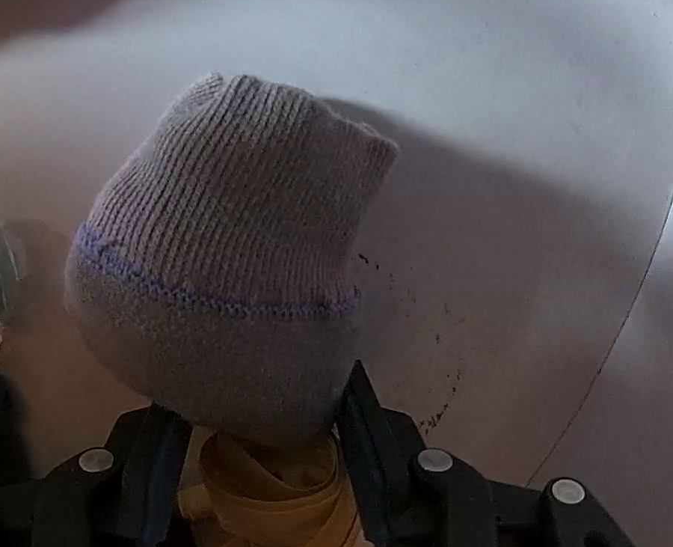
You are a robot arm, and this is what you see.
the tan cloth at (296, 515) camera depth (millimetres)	93
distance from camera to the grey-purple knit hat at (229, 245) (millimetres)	88
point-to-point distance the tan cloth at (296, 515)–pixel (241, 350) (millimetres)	41
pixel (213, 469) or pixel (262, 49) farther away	pixel (262, 49)
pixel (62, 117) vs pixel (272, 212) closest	pixel (272, 212)
